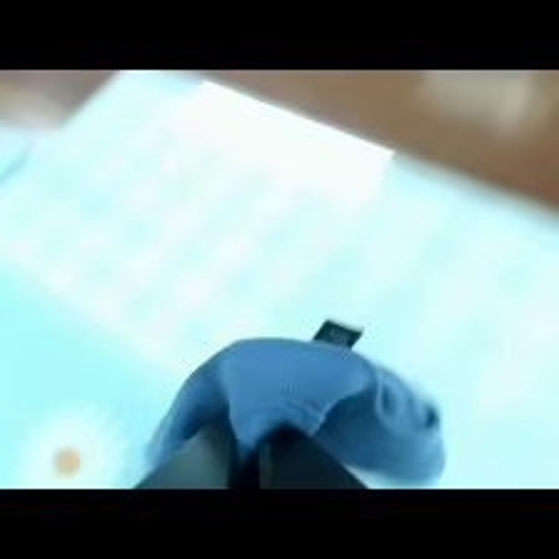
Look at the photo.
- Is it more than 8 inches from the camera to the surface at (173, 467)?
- no
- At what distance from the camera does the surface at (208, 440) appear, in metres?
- 0.162 metres
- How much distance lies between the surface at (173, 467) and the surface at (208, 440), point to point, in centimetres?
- 2.3 centimetres
